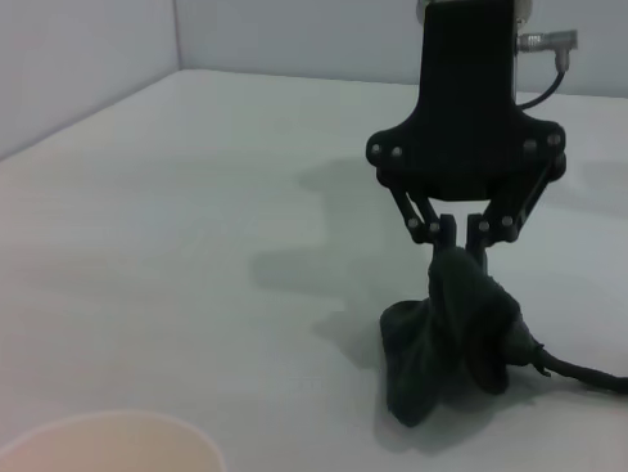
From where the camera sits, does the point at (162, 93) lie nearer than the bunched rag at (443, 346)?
no

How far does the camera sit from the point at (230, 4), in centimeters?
roughly 90 cm

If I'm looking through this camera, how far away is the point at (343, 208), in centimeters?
roughly 58 cm

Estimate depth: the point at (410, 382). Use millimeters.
roughly 350 mm

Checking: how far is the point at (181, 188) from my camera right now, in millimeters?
roughly 613 mm

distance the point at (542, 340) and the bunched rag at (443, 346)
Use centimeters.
roughly 9 cm

